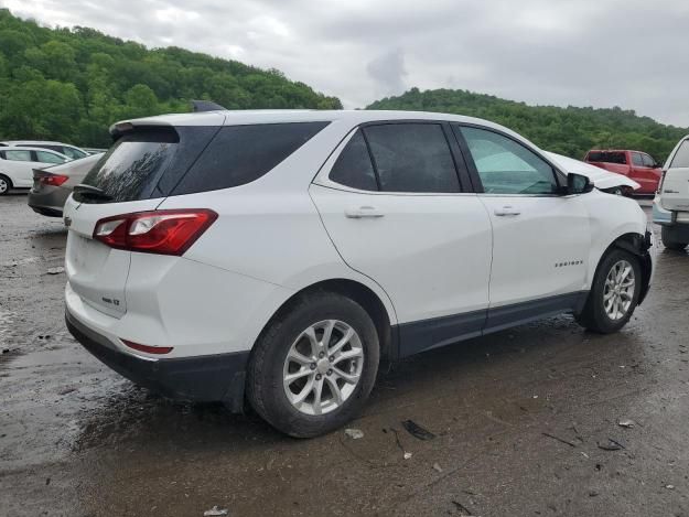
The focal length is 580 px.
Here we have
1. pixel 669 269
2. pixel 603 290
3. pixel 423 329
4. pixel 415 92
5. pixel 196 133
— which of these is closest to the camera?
pixel 196 133

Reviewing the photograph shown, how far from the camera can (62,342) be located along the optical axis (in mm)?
4535

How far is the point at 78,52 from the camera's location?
7470cm

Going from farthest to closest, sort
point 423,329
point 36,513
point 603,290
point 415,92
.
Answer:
point 415,92, point 603,290, point 423,329, point 36,513

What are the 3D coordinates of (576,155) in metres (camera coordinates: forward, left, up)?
(46.15, -18.32, 8.11)

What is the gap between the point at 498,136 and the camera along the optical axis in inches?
164

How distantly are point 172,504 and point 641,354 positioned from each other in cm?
366

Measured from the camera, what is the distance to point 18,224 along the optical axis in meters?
11.1

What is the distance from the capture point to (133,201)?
2.79 meters

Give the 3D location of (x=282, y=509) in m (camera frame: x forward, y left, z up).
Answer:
(2.53, 0.27, -1.09)

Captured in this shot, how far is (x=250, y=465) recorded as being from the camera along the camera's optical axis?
2.88m

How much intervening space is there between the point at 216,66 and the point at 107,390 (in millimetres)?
68460

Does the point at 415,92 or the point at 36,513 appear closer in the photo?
the point at 36,513

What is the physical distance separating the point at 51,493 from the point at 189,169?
1596 mm

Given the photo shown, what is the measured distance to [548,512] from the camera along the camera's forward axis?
2541mm

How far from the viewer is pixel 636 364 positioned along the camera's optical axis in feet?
14.2

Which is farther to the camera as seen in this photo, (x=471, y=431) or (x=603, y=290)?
(x=603, y=290)

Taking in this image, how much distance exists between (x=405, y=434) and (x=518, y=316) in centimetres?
137

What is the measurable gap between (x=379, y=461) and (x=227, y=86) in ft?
190

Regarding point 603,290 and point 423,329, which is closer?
point 423,329

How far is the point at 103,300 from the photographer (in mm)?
2894

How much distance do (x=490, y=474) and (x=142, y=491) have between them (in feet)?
5.34

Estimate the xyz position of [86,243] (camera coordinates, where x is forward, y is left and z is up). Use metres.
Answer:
(3.06, 1.36, 0.08)
